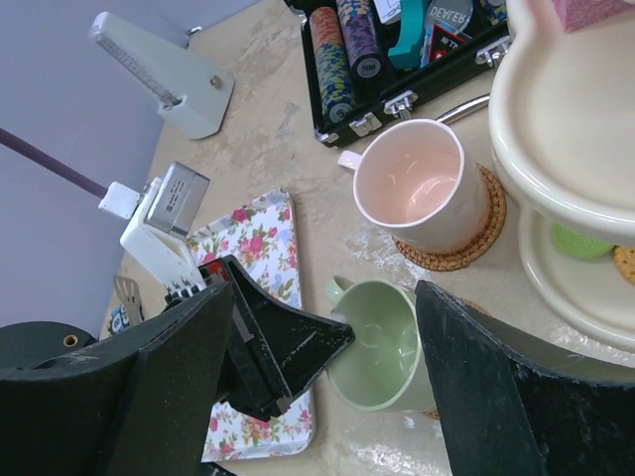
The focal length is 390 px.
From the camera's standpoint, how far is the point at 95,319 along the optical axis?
722 millimetres

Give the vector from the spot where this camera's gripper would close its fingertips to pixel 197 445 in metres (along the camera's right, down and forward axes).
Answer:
(-0.036, 0.041, -0.037)

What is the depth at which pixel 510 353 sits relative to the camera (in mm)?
79

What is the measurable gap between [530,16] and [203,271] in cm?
22.0

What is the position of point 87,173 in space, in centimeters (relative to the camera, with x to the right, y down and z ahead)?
(-43.7, -13.1, 71.1)

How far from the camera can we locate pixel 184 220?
221mm

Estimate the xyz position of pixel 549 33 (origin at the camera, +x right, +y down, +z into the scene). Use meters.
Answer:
(0.115, -0.108, 0.197)

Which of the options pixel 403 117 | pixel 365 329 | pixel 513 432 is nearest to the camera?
pixel 513 432

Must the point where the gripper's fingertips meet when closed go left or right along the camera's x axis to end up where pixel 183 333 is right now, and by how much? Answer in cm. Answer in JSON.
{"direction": "left", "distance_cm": 3.5}

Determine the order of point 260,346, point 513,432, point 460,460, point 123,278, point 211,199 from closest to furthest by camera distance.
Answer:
point 513,432 → point 460,460 → point 260,346 → point 211,199 → point 123,278

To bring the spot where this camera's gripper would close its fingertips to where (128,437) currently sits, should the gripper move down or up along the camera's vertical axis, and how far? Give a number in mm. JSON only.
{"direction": "down", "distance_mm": 19}

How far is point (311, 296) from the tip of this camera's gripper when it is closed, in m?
0.28

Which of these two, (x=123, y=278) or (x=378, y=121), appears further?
(x=123, y=278)

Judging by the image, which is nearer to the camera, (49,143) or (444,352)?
(444,352)

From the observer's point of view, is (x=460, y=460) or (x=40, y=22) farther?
(x=40, y=22)

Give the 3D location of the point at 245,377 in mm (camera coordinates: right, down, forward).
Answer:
(-44, 74, 217)

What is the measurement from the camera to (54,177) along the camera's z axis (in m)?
0.67

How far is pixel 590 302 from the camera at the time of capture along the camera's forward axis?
0.27 m

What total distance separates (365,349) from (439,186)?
0.17 meters

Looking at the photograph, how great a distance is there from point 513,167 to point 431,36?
28.3 centimetres

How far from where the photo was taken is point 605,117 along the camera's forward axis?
0.590 feet

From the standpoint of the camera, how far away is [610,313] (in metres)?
0.26

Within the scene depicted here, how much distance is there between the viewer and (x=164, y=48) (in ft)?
1.83

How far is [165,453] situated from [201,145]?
2.057 ft

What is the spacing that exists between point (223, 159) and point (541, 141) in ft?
1.63

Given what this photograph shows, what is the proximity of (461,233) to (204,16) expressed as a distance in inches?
29.97

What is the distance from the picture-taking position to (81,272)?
705 millimetres
